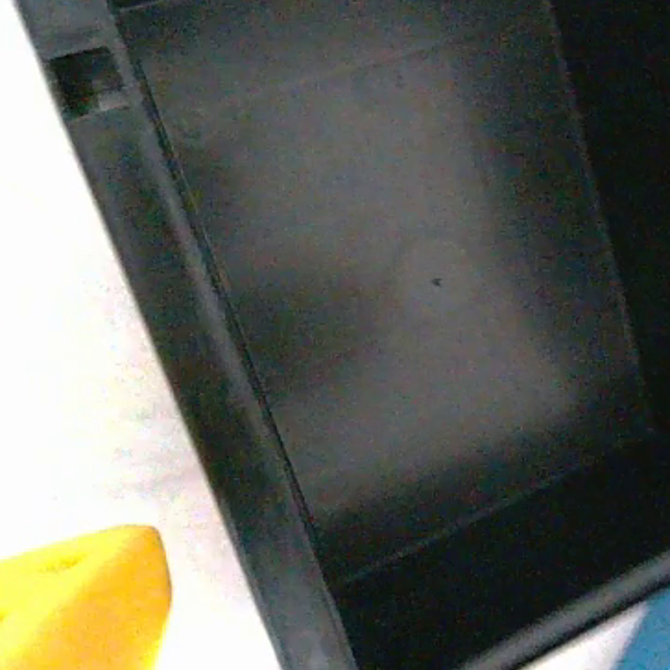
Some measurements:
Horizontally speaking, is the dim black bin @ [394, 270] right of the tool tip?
no
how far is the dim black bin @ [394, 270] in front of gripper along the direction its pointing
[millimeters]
Approximately 91 mm.
